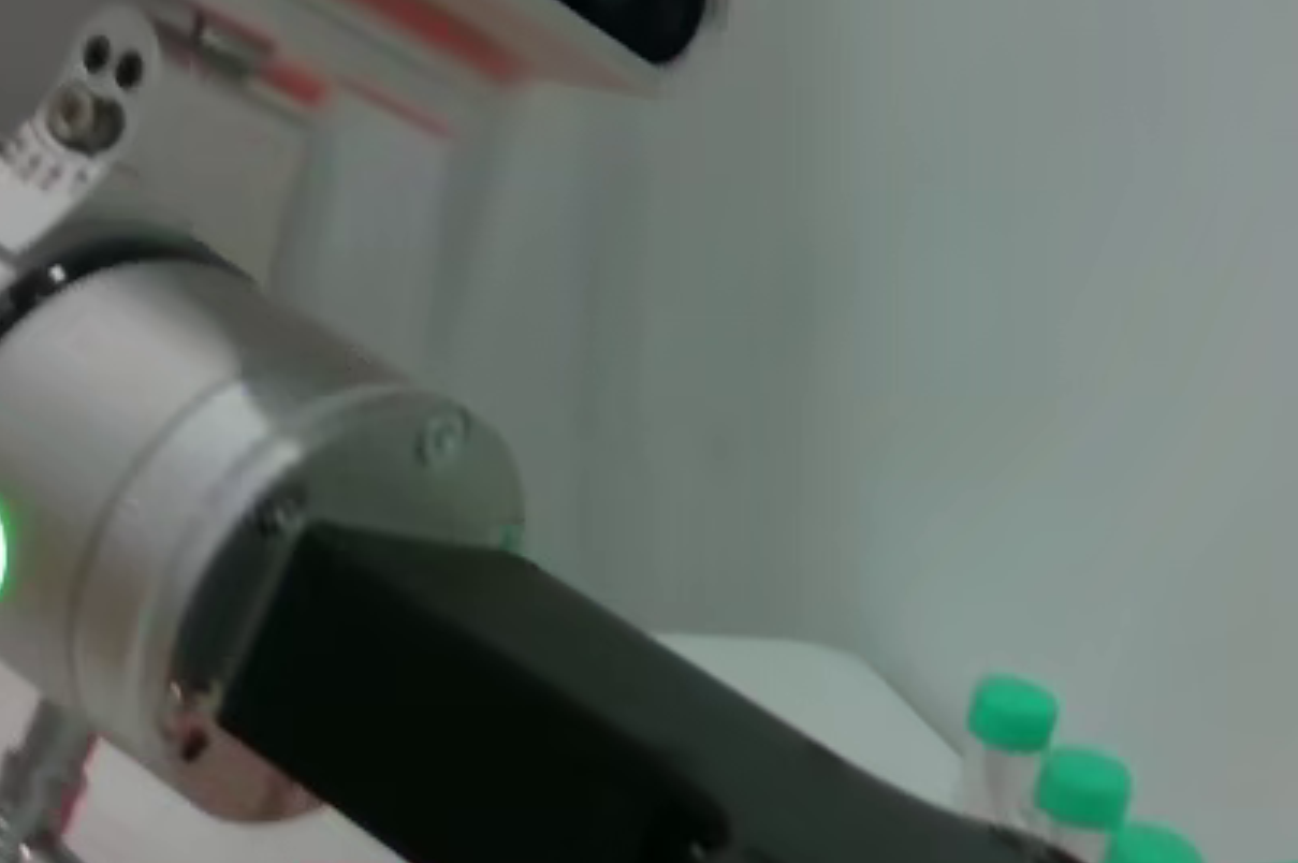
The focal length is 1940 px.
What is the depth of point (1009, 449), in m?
0.704
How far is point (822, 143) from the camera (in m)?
0.813
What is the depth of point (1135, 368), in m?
0.646
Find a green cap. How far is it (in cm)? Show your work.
Pixel: (1012, 713)
Edge pixels: (970, 701), (1056, 729)
Apparent span = √((1056 - 970)² + (729 - 701)²) = 90 px
Actual span ≈ 2.2 cm
Distance = focal length × actual span / apparent span = 1940 × 2.2 / 90 = 47.4 cm
